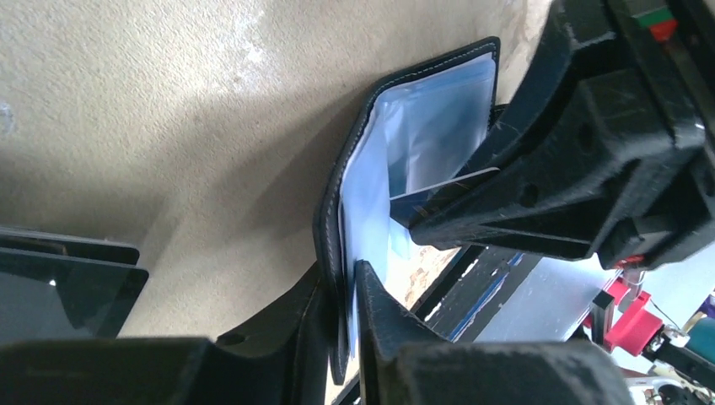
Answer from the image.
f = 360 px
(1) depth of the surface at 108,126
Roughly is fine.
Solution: 10 cm
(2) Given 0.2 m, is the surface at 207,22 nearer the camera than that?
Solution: yes
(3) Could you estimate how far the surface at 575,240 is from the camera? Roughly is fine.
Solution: 14 cm
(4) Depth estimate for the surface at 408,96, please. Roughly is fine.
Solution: 16 cm
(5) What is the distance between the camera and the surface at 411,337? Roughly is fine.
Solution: 7 cm
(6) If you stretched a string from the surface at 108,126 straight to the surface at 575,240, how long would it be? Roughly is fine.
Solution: 17 cm
